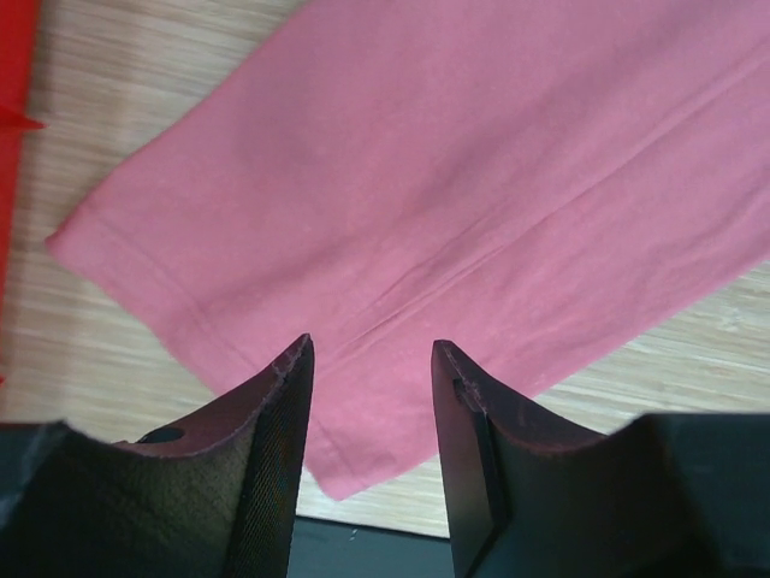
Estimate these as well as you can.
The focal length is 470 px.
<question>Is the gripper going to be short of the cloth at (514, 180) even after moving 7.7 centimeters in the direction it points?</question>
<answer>Yes</answer>
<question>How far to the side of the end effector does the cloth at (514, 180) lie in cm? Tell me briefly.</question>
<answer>About 6.6 centimeters to the right, I think.</answer>
